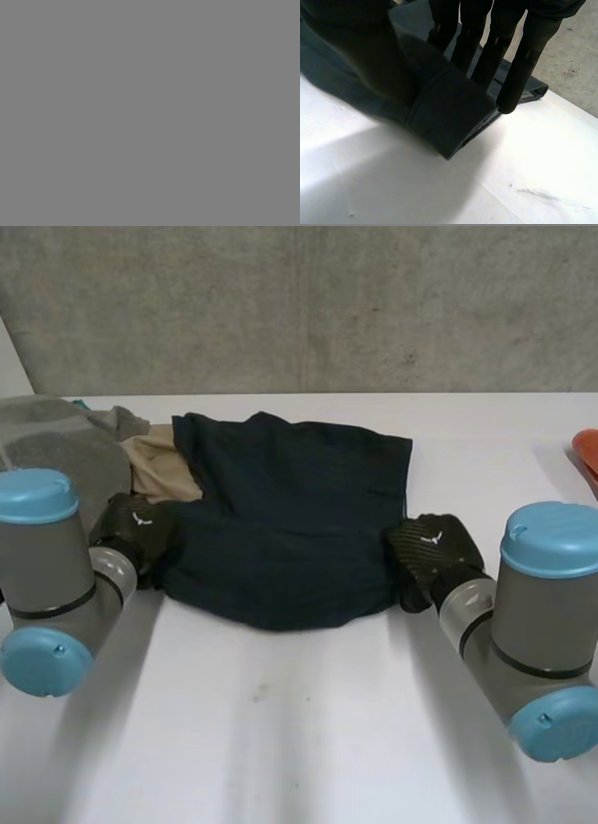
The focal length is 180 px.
The picture puts pixel (580, 50) at a depth of 51cm.
The direct distance between pixel (586, 72) and pixel (553, 39) works out to 13cm.
Pixel (562, 85) lies at roughly 55cm from the camera.
The distance from the camera to pixel (589, 44) is 49cm.
